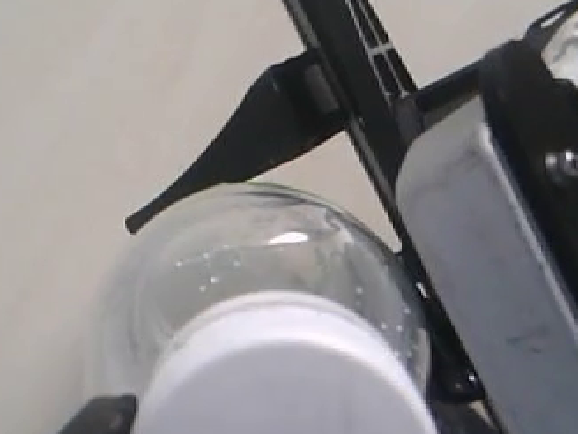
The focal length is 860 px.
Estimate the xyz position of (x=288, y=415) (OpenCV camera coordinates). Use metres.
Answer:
(0.000, 0.023, 0.101)

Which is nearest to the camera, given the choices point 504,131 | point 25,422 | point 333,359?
point 333,359

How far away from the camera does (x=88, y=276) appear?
0.347 meters

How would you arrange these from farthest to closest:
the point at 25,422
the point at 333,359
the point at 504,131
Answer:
1. the point at 25,422
2. the point at 504,131
3. the point at 333,359

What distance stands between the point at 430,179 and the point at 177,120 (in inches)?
8.34

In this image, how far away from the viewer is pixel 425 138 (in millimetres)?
174

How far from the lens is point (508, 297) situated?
0.532 feet

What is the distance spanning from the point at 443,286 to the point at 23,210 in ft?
0.768

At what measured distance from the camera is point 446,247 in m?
0.166

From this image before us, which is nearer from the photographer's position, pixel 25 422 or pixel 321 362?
pixel 321 362

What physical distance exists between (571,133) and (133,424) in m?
0.099

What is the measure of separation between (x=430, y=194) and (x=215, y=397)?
7.6cm

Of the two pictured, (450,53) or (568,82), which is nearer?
(568,82)

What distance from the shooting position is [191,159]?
0.355 meters

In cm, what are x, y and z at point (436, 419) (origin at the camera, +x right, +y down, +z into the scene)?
(1.9, 2.6, 11.1)

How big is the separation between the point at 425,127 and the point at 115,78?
0.195 metres

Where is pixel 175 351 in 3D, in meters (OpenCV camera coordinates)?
(-0.014, 0.017, 0.107)

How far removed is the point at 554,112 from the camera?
0.531ft

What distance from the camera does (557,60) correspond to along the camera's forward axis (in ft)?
0.609

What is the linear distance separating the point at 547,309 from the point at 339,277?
3.8 cm

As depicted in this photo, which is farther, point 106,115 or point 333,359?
point 106,115

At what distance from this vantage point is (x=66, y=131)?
14.31 inches

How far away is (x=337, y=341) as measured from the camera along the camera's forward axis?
0.102 m
